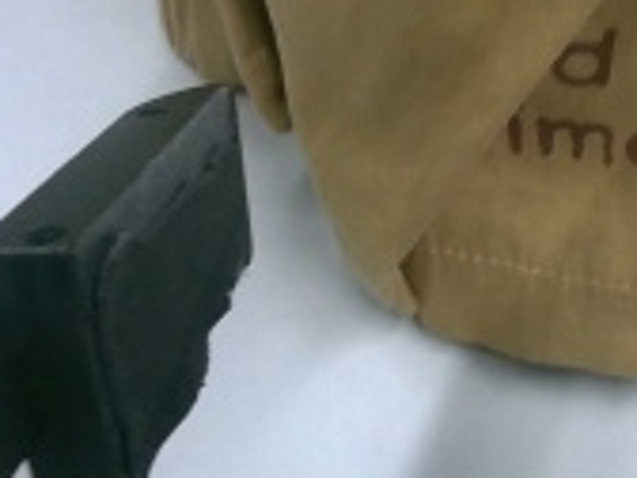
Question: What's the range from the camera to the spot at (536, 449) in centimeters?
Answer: 15.7 centimetres

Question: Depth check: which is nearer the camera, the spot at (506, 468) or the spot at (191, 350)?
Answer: the spot at (191, 350)

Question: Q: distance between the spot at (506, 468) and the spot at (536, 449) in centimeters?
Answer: 0.7 centimetres

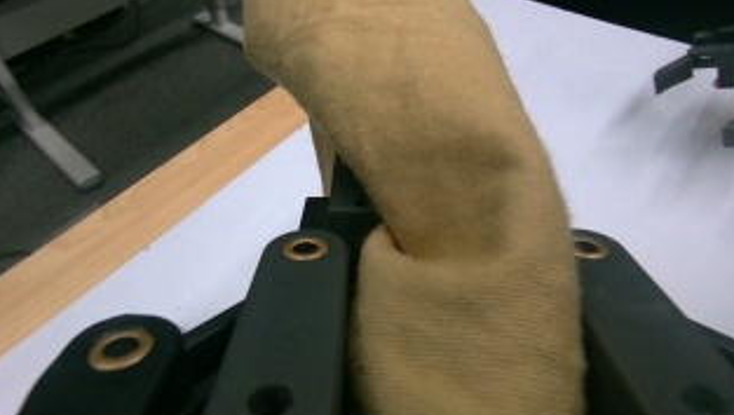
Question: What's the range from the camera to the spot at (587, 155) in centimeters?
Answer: 51.0 centimetres

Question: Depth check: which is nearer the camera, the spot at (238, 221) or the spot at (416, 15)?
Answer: the spot at (416, 15)

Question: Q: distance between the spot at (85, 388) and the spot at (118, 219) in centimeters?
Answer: 50.3 centimetres

